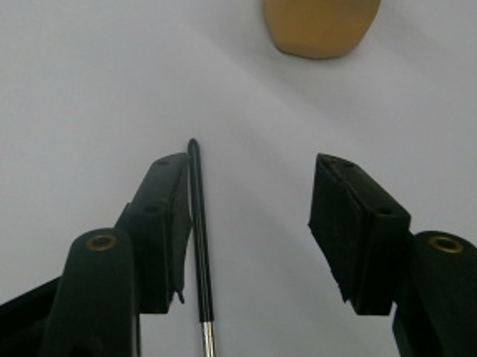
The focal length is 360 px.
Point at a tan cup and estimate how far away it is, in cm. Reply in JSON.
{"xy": [319, 2], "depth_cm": 20.1}
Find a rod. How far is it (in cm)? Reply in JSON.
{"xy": [200, 299], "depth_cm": 18.6}
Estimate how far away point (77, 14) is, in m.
0.250
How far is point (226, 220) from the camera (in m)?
0.203
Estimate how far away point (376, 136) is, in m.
0.226
